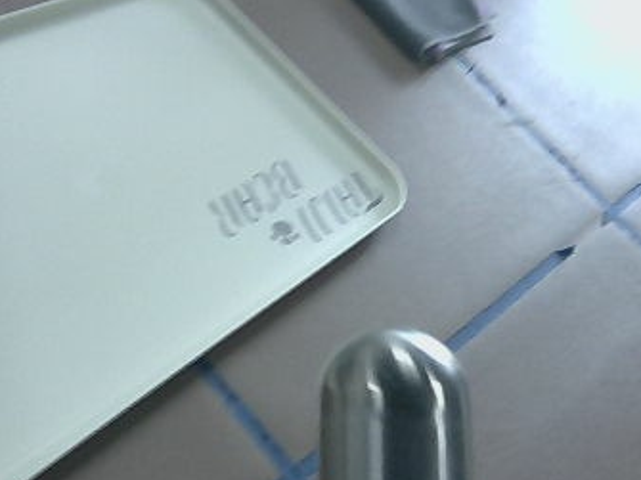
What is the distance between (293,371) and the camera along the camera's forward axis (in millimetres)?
529

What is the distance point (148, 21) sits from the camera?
0.659 meters

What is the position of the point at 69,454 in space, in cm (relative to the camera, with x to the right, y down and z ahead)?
(-12.5, 10.7, 44.7)

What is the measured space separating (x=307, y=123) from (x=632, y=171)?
0.320 m

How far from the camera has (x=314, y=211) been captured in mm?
612

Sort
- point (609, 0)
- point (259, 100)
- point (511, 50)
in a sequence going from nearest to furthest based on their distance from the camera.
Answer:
point (259, 100) → point (511, 50) → point (609, 0)

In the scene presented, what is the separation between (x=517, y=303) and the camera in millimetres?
638

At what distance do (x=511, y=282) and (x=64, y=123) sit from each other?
0.331 m

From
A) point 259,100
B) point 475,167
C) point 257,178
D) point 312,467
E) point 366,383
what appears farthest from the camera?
point 475,167

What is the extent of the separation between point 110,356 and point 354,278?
178 millimetres

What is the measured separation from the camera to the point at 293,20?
2.404ft

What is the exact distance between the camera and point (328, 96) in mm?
692

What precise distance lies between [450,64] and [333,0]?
11.7cm

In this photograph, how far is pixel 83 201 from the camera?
541 mm

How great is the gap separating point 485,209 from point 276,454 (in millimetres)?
285

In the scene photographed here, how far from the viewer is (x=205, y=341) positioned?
0.512 meters

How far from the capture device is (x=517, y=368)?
23.65 inches

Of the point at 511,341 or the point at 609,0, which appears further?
the point at 609,0

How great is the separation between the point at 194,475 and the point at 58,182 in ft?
0.649

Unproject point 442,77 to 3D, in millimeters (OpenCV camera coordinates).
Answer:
(106, -141, 768)

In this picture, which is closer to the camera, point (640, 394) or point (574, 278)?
point (640, 394)

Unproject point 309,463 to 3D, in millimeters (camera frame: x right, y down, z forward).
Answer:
(-6, 124, 495)

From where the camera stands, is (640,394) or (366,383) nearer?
(366,383)
